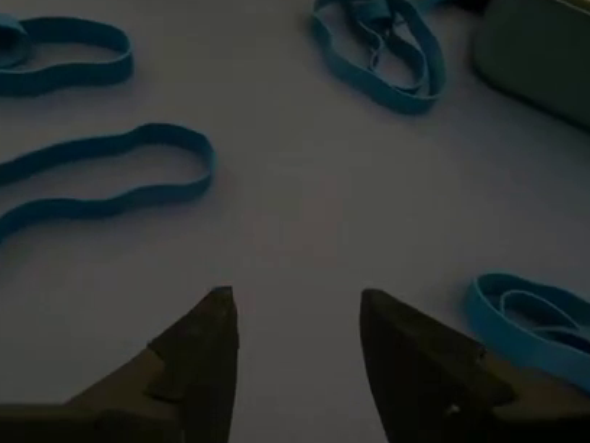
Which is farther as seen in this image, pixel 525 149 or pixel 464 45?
pixel 464 45

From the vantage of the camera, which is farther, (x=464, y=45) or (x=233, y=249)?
(x=464, y=45)

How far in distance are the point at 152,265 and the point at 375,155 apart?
163 mm

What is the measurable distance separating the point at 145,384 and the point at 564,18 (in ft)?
1.332

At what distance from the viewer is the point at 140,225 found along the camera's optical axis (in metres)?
0.223

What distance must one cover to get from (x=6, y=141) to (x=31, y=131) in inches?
0.54

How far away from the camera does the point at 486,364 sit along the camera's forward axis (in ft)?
0.236

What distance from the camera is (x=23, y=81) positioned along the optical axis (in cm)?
25.0

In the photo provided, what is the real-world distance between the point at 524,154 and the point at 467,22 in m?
0.193

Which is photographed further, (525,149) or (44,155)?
(525,149)

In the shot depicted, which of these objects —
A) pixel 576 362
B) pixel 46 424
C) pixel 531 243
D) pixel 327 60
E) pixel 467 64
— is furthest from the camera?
pixel 467 64

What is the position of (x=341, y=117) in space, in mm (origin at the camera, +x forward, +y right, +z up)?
(322, 31, 70)

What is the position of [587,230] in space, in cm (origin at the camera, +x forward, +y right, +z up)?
(32.4, 19.3, -0.6)

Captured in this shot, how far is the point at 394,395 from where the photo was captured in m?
0.087

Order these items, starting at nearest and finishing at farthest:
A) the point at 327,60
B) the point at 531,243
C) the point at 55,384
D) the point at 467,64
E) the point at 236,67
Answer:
1. the point at 55,384
2. the point at 531,243
3. the point at 236,67
4. the point at 327,60
5. the point at 467,64

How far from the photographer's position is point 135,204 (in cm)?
22.6

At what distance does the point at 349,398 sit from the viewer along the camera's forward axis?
0.658 feet

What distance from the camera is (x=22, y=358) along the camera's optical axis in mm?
171

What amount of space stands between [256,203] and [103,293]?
0.305ft

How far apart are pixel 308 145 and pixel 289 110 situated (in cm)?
3.2

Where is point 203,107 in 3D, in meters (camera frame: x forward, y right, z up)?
(0.289, -0.057, 0.070)

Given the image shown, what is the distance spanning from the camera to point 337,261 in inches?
9.62

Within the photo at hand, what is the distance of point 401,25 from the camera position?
0.409 meters
